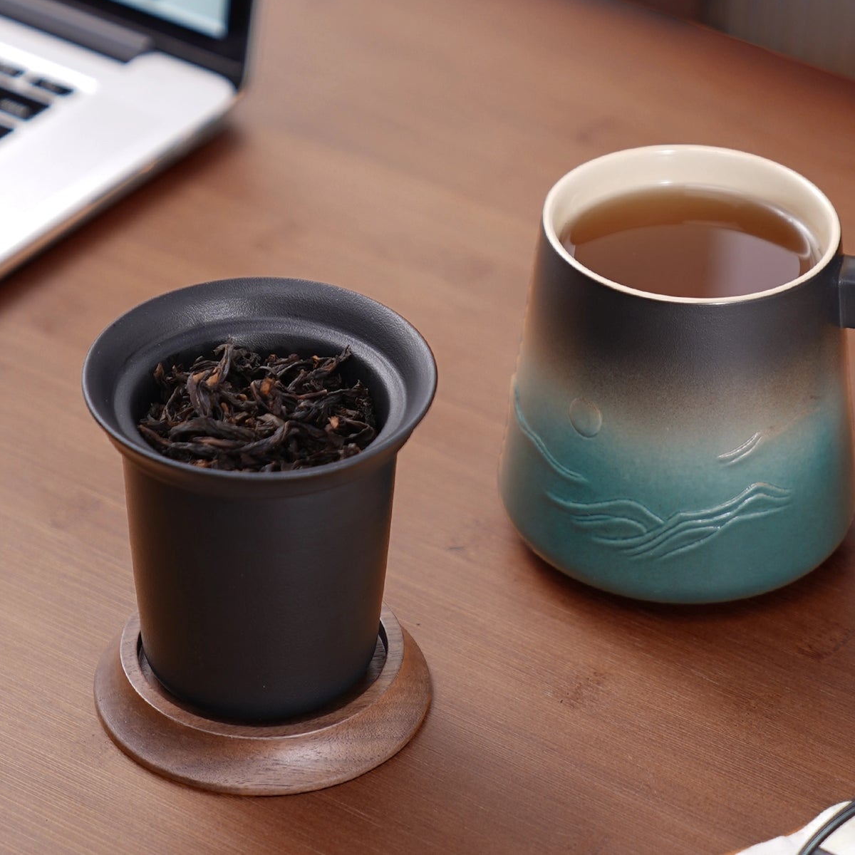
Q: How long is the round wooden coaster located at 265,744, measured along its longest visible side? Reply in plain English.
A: It measures roughly 3.5 inches.
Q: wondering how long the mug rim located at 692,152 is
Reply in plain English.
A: Probably 3.4 inches.
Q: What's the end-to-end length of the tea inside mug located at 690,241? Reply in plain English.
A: About 3.0 inches, I think.
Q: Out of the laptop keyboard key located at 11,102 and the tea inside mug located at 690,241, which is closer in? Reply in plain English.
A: The nearer one is the tea inside mug.
